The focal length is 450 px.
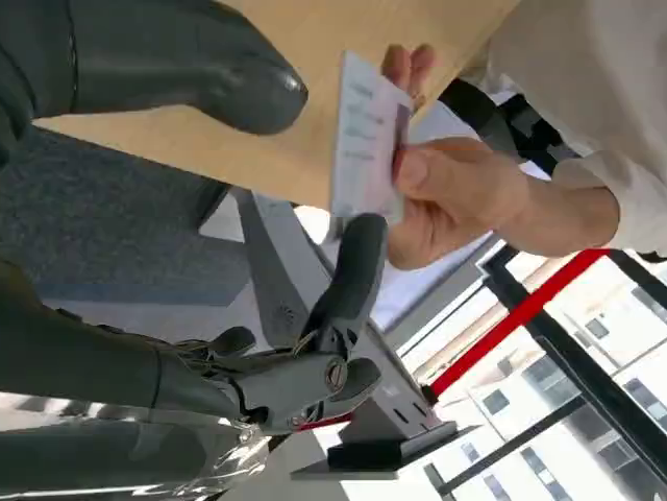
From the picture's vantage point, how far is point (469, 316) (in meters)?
3.584

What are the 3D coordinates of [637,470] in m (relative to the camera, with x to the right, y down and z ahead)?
(1.789, 1.299, 2.763)

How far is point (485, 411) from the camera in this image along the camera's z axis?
3.344 meters

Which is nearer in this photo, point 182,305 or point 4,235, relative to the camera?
point 4,235

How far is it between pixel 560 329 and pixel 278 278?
2.380 meters

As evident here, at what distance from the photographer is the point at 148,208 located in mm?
1405

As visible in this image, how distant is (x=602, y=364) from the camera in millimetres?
2913

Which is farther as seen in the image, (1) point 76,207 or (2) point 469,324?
(2) point 469,324

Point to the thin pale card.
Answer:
(367,137)

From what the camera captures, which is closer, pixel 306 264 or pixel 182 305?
pixel 306 264

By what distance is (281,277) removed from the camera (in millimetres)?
1364

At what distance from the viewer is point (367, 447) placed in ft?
3.539

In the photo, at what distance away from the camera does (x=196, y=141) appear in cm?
42.7

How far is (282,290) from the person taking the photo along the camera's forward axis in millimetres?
1353

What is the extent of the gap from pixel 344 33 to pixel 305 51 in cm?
4.3

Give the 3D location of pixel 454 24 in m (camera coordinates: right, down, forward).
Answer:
(0.133, -0.250, 0.508)

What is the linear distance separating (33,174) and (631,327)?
3197 millimetres

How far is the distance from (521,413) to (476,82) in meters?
3.004
